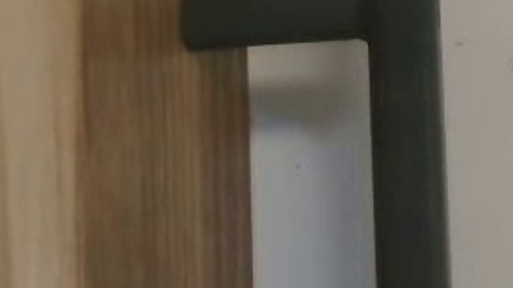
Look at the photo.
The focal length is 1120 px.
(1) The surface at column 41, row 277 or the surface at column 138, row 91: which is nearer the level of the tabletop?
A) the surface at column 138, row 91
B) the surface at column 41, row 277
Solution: A
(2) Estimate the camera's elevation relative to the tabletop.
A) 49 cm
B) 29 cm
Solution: B
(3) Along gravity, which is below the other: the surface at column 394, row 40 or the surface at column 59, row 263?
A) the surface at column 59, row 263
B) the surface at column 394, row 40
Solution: B
